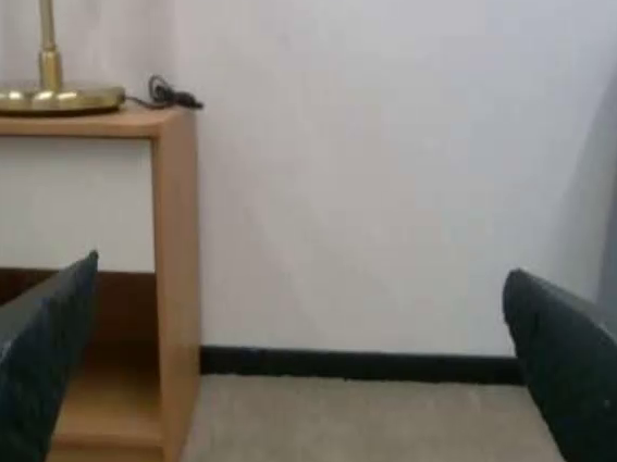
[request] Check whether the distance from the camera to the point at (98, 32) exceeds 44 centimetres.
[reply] yes
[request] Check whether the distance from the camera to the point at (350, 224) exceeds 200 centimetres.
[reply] no
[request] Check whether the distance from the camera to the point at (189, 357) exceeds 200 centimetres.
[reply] no
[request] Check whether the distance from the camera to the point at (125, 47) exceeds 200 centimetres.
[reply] no
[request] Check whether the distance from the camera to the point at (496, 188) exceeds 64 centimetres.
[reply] yes
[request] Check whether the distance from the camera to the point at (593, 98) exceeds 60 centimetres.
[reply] yes
